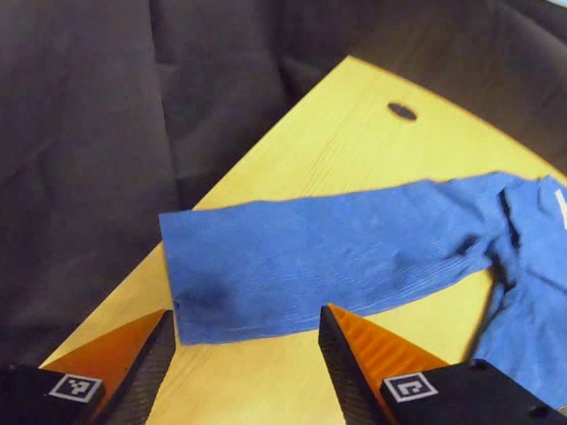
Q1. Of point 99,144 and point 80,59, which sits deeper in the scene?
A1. point 99,144

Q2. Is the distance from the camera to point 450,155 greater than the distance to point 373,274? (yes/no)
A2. yes

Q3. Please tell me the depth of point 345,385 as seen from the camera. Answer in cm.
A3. 10.0

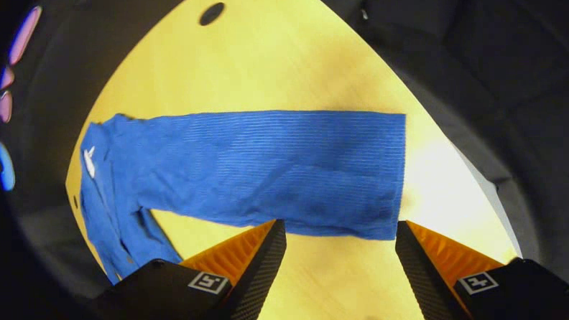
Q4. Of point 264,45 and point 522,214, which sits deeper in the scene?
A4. point 522,214

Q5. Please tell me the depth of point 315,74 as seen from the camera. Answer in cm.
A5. 22.6

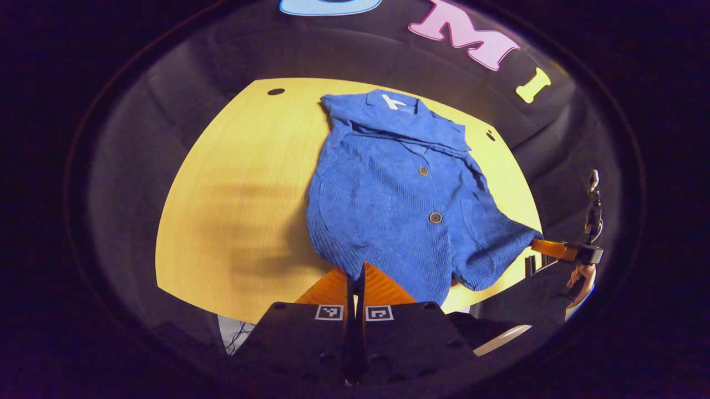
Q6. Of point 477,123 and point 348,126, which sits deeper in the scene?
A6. point 477,123

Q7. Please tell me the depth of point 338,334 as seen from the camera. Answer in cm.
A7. 5.4

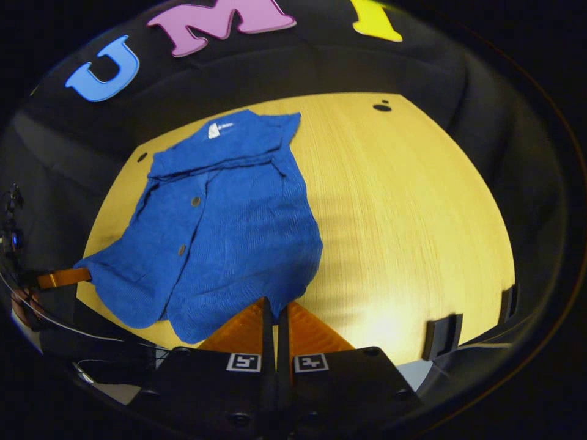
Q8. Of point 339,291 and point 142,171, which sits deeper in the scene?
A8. point 142,171

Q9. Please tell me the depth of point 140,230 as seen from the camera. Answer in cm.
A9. 34.6

